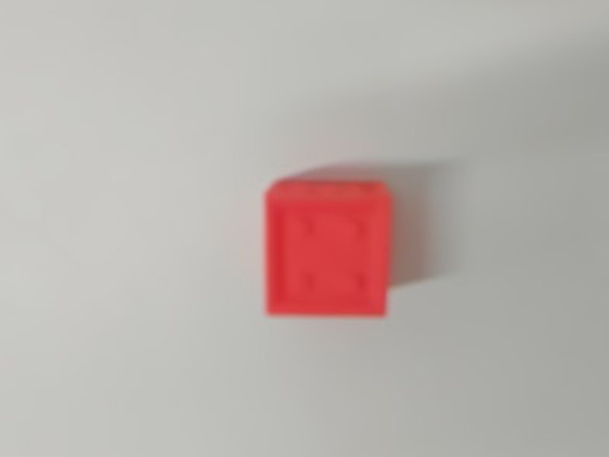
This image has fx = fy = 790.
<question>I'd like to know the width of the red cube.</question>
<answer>approx. 53 millimetres</answer>
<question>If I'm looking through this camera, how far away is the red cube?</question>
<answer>approx. 339 millimetres</answer>
